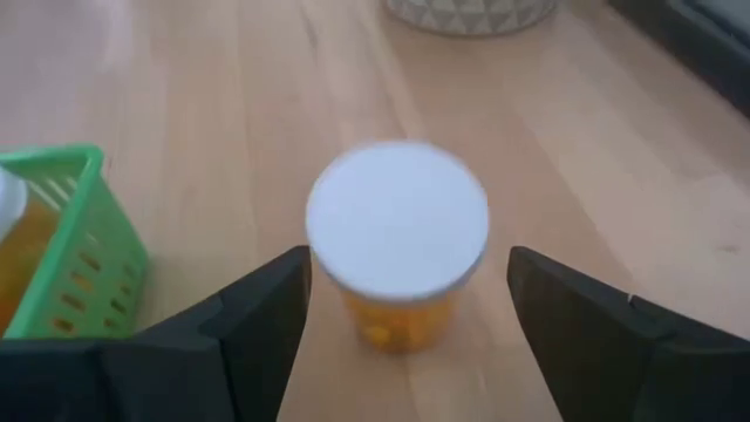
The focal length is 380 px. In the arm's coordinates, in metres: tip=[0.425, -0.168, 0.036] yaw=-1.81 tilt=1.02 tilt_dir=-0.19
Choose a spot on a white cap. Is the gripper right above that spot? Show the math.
White cap: pixel (400, 212)
Spot straight below the gripper: (409, 275)
Offset right in the image ≈ -0.002 m
Offset up in the image ≈ 0.004 m
Image right, in the arm's axes = (cos(yaw), sin(yaw)) = (cos(-1.81), sin(-1.81)) = (-0.237, -0.972)
Image up, in the arm's axes = (-sin(yaw), cos(yaw)) = (0.972, -0.237)
Move = offset right · image right + offset up · image up = -0.002 · (-0.237, -0.972) + 0.004 · (0.972, -0.237) = (0.004, 0.001) m
Goal = tip + move = (0.425, -0.168) + (0.004, 0.001) = (0.429, -0.167) m
Distance to move = √(0.004² + 0.001²) = 0.004 m
Lined up (within 0.02 m)? 0.004 < 0.02, so yes
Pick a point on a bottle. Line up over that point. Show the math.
Bottle: pixel (27, 215)
Spot straight below the gripper: (409, 275)
Offset right in the image ≈ -0.113 m
Offset up in the image ≈ 0.015 m
Image right, in the arm's axes = (cos(yaw), sin(yaw)) = (cos(-1.81), sin(-1.81)) = (-0.237, -0.972)
Image up, in the arm's axes = (-sin(yaw), cos(yaw)) = (0.972, -0.237)
Move = offset right · image right + offset up · image up = -0.113 · (-0.237, -0.972) + 0.015 · (0.972, -0.237) = (0.041, 0.106) m
Goal = tip + move = (0.425, -0.168) + (0.041, 0.106) = (0.466, -0.062) m
Distance to move = √(0.041² + 0.106²) = 0.114 m
Already lined up (within 0.02 m)? 0.114 ≥ 0.02, so no
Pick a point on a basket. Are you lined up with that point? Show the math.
Basket: pixel (79, 303)
Spot straight below the gripper: (409, 275)
Offset right in the image ≈ -0.101 m
Offset up in the image ≈ -0.004 m
Image right, in the arm's axes = (cos(yaw), sin(yaw)) = (cos(-1.81), sin(-1.81)) = (-0.237, -0.972)
Image up, in the arm's axes = (-sin(yaw), cos(yaw)) = (0.972, -0.237)
Move = offset right · image right + offset up · image up = -0.101 · (-0.237, -0.972) + (-0.004) · (0.972, -0.237) = (0.020, 0.099) m
Goal = tip + move = (0.425, -0.168) + (0.020, 0.099) = (0.445, -0.069) m
Distance to move = √(0.020² + 0.099²) = 0.101 m
Lined up (within 0.02 m)? 0.101 ≥ 0.02, so no
